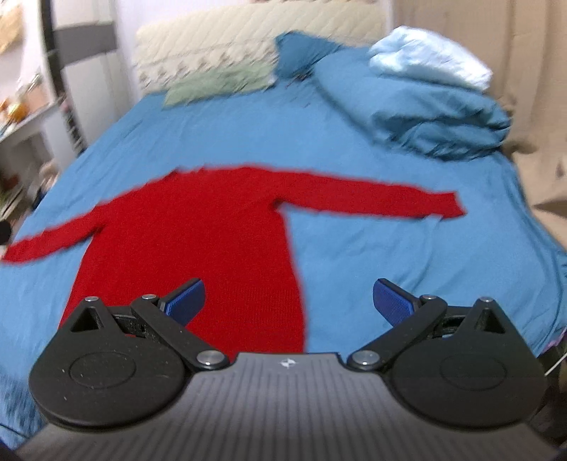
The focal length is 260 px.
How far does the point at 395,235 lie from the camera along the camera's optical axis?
0.454 metres

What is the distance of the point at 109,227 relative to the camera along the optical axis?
0.520 metres

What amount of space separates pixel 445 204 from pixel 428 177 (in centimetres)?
12.3

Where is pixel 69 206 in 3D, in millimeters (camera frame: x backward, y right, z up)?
(-623, -689, 64)

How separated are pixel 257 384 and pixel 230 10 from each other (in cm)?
198.2

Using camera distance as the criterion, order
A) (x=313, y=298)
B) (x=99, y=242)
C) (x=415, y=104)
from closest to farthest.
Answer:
1. (x=313, y=298)
2. (x=99, y=242)
3. (x=415, y=104)

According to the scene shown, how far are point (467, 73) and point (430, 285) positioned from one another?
2.355ft

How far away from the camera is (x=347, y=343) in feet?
1.014

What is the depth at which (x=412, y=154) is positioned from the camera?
669 millimetres

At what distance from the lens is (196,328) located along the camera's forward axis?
33.0 centimetres

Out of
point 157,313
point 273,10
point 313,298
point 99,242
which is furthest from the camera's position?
point 273,10

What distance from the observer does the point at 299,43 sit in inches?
55.24

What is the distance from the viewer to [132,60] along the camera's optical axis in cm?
139.9

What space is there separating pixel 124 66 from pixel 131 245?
1.850m

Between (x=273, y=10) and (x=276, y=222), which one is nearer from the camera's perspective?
(x=276, y=222)

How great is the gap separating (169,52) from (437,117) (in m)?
1.696

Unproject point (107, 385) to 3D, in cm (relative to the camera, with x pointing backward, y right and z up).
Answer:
(-4.1, -4.1, -3.6)

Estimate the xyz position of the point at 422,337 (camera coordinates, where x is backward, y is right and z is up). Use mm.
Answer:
(-69, 42, -34)

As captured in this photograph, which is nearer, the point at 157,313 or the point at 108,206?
the point at 157,313

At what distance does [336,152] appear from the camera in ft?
2.404

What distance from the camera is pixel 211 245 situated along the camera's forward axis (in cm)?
46.0

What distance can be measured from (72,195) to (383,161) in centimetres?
99.3

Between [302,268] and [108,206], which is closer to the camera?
[302,268]
